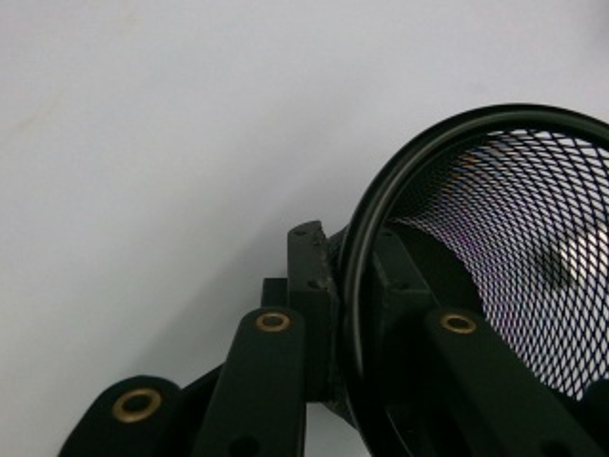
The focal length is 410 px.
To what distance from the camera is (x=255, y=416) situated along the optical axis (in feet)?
0.171

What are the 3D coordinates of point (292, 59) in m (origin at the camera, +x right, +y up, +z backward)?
(-0.007, 0.095, -0.233)

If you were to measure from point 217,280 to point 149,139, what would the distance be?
0.273ft

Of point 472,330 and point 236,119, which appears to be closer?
point 472,330

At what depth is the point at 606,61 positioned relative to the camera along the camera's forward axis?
0.246 metres

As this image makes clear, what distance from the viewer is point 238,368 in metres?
0.061

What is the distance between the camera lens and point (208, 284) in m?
0.194

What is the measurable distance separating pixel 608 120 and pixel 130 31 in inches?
10.86

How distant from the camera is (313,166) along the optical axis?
0.215 meters

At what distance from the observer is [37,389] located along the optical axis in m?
0.177

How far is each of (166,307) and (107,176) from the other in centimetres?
7.4

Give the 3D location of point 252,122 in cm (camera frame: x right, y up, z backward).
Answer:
(-2.8, 5.6, -22.0)

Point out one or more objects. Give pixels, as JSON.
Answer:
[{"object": "mesh cup", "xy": [566, 248]}]

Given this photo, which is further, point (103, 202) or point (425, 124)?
point (425, 124)

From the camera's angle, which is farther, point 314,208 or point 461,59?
point 461,59

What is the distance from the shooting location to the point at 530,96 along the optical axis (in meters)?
0.235

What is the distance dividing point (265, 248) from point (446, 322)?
0.136m

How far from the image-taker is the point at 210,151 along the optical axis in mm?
214
